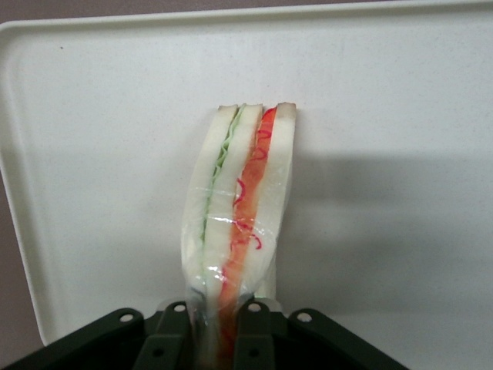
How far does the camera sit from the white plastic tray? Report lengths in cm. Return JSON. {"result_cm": 20.1}
